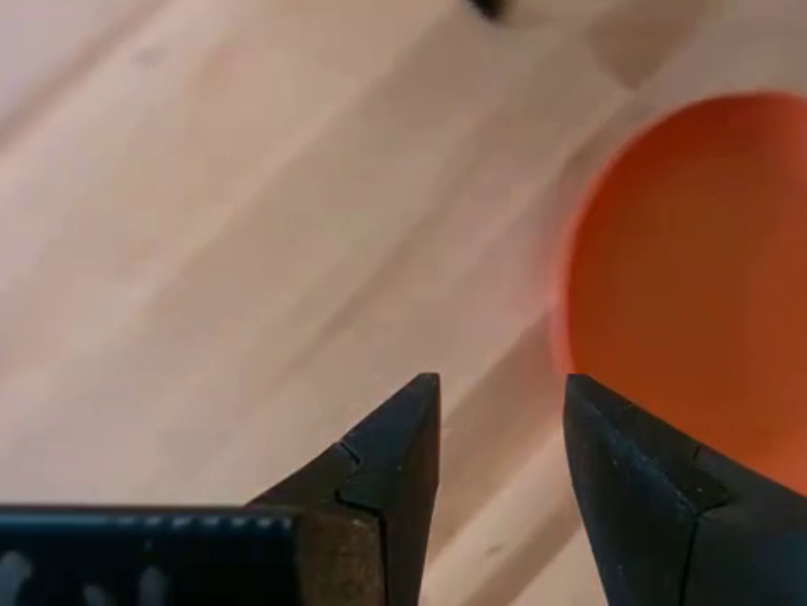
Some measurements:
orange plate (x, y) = x=763, y=291
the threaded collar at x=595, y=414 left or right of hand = not in the image
